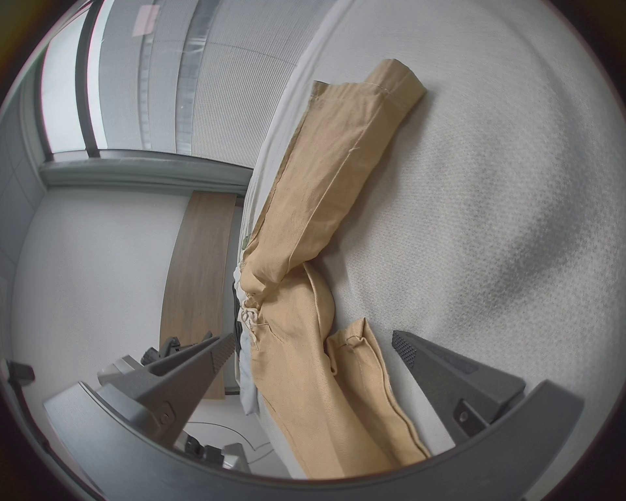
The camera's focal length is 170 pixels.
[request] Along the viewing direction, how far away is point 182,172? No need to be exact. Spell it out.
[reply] one hundred one centimetres
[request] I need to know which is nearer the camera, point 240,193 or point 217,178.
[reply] point 217,178
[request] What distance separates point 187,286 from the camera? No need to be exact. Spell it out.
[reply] ninety-two centimetres
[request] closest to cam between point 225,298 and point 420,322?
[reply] point 420,322
